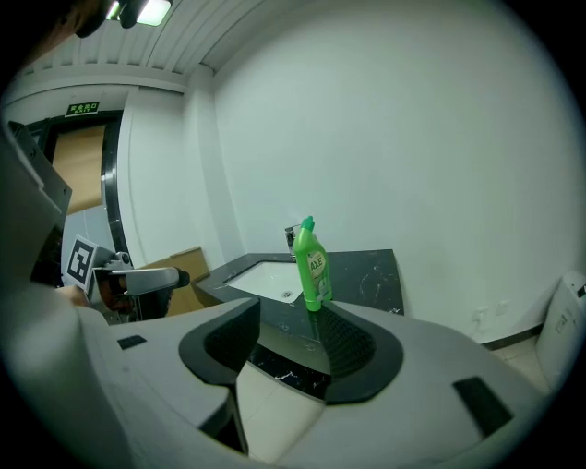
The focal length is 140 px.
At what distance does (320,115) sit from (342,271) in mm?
778

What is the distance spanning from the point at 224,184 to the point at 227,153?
26.5cm

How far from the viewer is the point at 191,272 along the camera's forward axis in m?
1.071

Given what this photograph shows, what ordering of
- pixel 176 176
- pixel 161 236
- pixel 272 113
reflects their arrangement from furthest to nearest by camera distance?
pixel 176 176 → pixel 161 236 → pixel 272 113

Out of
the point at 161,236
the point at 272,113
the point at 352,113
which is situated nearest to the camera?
the point at 352,113

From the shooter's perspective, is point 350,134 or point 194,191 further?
point 194,191

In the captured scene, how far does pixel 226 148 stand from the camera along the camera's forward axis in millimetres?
1014

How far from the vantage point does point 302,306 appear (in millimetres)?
385

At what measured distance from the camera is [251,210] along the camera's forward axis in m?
1.020

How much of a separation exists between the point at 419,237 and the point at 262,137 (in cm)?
107.4

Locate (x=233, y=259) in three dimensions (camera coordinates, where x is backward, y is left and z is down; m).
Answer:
(-1.097, 0.499, 0.212)

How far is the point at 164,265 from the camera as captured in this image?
88.9 centimetres

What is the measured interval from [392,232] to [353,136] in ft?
1.616

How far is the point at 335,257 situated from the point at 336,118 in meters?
0.705

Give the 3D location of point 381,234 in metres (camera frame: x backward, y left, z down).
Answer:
(-0.612, -0.429, 0.003)

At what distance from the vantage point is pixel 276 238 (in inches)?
37.77

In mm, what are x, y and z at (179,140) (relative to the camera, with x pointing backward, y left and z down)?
(-1031, 1172, -973)

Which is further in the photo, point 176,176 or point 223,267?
point 176,176

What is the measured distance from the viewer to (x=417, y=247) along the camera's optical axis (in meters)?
0.534

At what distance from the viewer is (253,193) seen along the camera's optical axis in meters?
0.969

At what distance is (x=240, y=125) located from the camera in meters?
0.879

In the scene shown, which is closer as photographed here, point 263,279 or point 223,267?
point 263,279

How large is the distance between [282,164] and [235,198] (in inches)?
20.60
